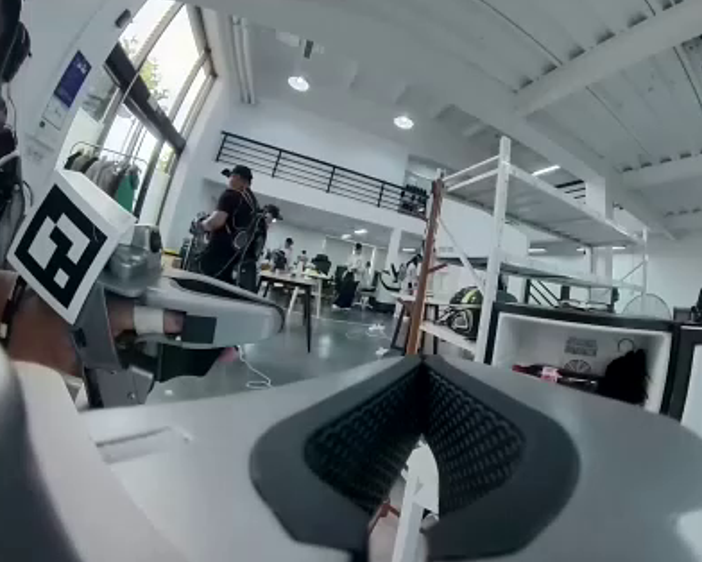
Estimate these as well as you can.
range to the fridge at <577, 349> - 582 millimetres.
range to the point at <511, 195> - 1324 millimetres.
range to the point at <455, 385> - 82 millimetres.
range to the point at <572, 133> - 1736 millimetres.
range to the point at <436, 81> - 1509 millimetres.
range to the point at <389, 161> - 6383 millimetres.
